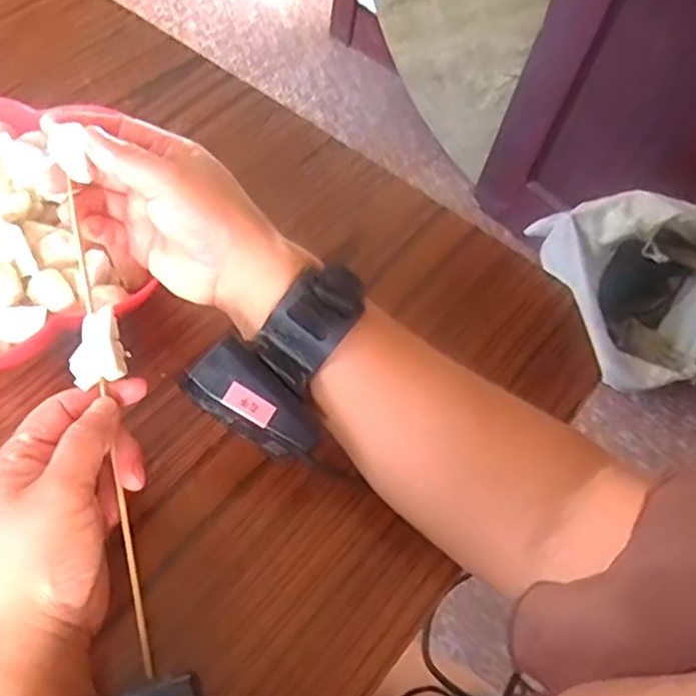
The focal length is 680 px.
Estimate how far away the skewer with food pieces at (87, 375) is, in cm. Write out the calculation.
Opposite edges: (55, 123), (151, 677)
Real size ≈ 26.7 cm
Apparent size = √((151 - 55)² + (677 - 123)²) = 562 px
Depth = focal length × real size / apparent size = 680 × 26.7 / 562 = 32.3 cm
